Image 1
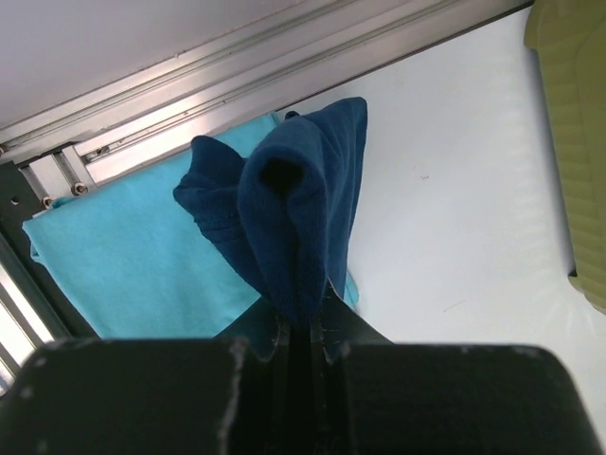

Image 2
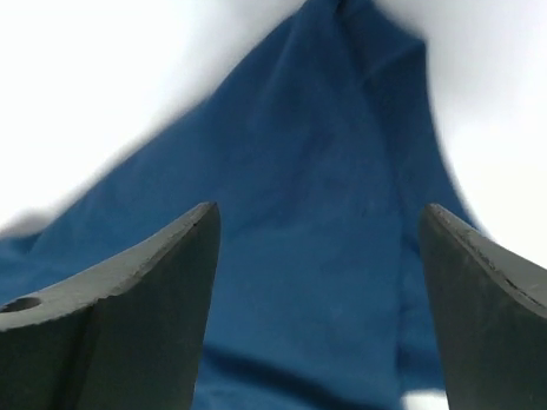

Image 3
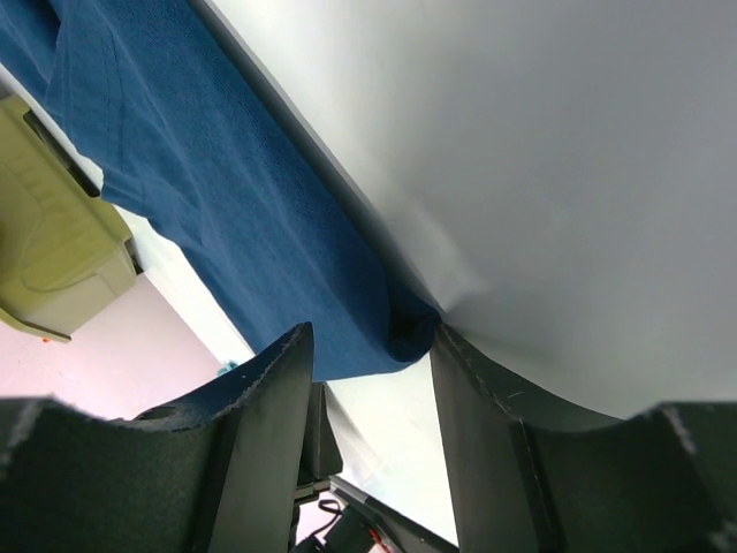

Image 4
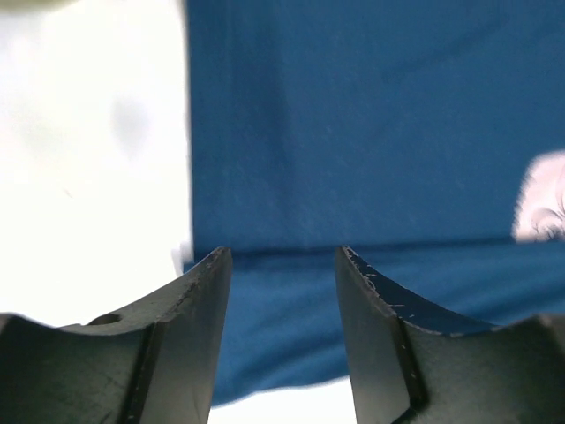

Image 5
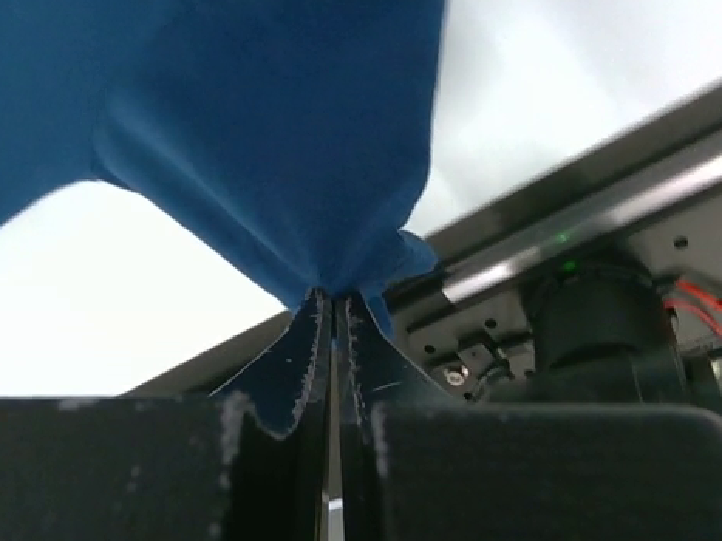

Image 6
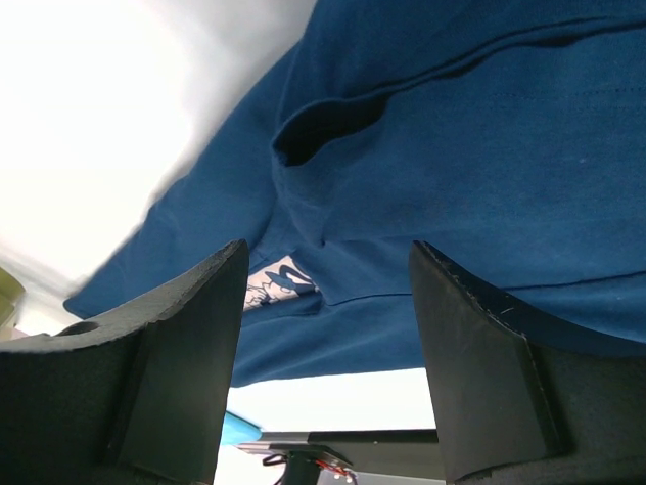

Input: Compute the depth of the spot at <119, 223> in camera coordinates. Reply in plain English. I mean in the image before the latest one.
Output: 14.5 in or so.
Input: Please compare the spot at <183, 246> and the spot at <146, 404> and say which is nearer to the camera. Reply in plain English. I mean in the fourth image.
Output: The spot at <146, 404>, by the look of it.
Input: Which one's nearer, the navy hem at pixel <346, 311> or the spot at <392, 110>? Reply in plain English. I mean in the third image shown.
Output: The spot at <392, 110>, it seems.
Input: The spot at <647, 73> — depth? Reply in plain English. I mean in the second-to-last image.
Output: Looks like 10.1 in.
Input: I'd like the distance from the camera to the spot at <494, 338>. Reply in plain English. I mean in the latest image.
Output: Roughly 3.0 in from the viewpoint.
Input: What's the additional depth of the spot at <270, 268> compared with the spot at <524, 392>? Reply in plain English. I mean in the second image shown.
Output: I'd say 7.1 in.
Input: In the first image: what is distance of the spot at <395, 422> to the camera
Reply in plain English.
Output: 1.2 in or so.
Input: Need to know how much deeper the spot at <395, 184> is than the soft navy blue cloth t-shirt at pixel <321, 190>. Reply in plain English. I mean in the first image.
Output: By about 9.2 in.
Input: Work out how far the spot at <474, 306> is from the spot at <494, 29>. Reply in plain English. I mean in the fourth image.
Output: It comes to 8.7 in.
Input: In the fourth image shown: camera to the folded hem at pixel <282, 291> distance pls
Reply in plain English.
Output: I'd say 10.1 in.
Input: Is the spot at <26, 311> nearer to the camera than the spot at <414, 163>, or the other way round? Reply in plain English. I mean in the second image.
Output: The closer one is the spot at <26, 311>.
